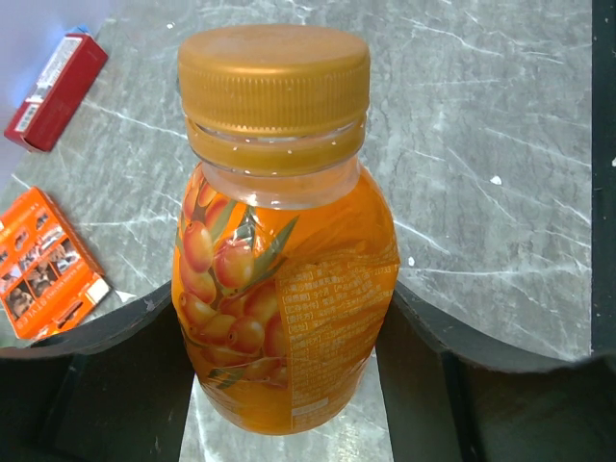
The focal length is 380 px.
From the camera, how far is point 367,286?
100mm

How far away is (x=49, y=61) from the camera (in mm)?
587

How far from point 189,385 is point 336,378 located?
4.9 cm

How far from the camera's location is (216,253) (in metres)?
0.081

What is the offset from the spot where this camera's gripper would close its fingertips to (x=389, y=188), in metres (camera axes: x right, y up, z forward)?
(0.085, 0.061, 0.212)

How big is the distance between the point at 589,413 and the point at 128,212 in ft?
1.553

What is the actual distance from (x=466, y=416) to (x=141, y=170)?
478 millimetres

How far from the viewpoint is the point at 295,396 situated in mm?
111

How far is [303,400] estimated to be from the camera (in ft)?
0.373

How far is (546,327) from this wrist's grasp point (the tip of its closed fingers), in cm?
23.2

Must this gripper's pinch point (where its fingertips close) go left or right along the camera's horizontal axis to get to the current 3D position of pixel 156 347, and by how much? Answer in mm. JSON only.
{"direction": "left", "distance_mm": 32}

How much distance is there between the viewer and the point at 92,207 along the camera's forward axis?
46.5cm

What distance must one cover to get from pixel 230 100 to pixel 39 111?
58.9cm

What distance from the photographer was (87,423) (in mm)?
66

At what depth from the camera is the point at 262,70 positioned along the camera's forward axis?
0.205 ft

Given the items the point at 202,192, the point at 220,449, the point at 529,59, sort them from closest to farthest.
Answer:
the point at 202,192 → the point at 220,449 → the point at 529,59

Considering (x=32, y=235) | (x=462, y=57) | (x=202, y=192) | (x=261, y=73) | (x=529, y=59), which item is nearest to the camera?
(x=261, y=73)

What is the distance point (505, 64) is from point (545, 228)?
185 millimetres

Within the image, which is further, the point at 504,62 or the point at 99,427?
the point at 504,62

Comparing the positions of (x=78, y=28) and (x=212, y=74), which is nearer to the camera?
(x=212, y=74)

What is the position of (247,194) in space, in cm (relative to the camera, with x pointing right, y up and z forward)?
(-1.2, 0.8, 7.8)

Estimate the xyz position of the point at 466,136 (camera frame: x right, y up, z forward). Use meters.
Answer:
(0.154, 0.094, 0.361)

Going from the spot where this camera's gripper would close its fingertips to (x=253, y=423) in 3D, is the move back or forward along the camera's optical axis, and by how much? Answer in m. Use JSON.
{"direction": "back", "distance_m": 0.029}

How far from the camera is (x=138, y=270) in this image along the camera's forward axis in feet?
1.331

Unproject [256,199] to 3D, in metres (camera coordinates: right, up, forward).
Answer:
(-0.010, 0.007, 0.078)

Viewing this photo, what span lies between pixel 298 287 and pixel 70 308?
399mm

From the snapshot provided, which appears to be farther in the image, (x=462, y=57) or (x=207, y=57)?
(x=462, y=57)
